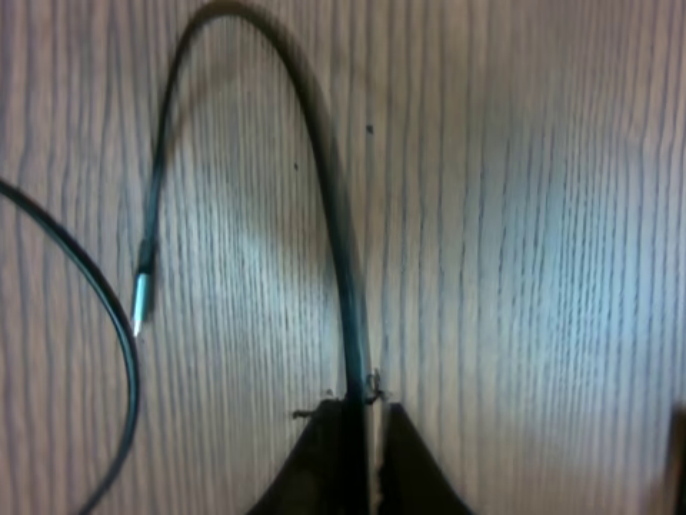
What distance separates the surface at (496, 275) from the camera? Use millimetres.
~230 millimeters.
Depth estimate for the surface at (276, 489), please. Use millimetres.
~60 millimeters.
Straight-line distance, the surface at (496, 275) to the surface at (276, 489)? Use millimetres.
~192 millimeters.
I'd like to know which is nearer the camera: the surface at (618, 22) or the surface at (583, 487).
The surface at (618, 22).
